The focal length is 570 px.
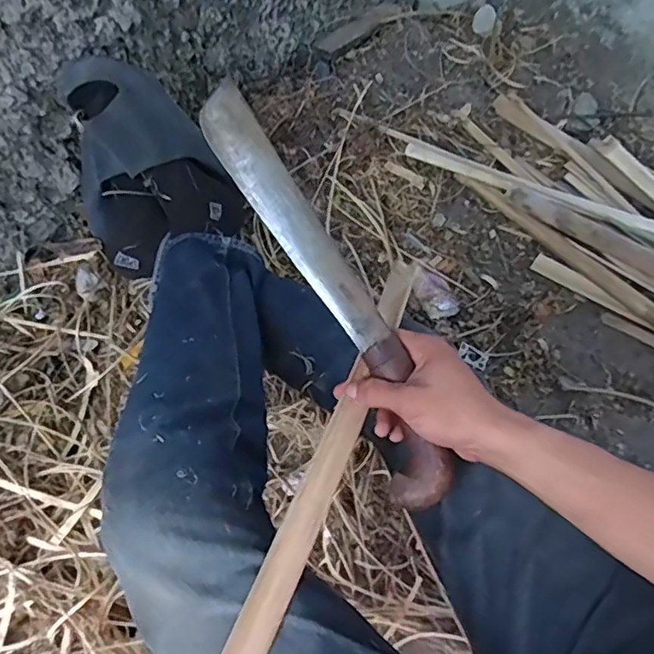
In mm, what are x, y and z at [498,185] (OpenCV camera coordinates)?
(303, -249, 1009)

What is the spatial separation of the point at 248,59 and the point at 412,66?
0.36 metres

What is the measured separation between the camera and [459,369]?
18.23 inches

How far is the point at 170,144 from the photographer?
2.469ft

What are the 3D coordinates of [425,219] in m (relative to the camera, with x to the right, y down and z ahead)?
(0.171, -0.187, 1.000)

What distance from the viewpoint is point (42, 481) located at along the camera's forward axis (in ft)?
2.45

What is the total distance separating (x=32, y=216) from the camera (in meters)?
0.87

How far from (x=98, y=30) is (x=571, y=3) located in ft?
3.27

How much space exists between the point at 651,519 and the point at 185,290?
19.30 inches

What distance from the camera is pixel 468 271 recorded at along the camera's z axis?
3.207 feet

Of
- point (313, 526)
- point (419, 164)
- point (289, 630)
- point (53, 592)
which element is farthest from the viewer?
point (419, 164)

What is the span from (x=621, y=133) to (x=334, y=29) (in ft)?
2.00

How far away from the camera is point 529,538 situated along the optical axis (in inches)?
19.18

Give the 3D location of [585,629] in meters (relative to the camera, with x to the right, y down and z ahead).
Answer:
(0.200, 0.233, 0.446)

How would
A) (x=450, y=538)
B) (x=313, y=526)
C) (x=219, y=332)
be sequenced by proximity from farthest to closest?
(x=219, y=332), (x=450, y=538), (x=313, y=526)

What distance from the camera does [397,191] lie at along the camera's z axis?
3.304 feet

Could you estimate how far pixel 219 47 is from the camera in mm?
948

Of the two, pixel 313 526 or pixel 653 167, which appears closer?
pixel 313 526

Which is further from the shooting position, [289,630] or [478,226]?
[478,226]

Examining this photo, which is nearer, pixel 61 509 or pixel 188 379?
pixel 188 379

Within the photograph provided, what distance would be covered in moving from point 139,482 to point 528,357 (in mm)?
678

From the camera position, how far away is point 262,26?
1007 mm

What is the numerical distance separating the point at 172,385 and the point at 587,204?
78.4 cm
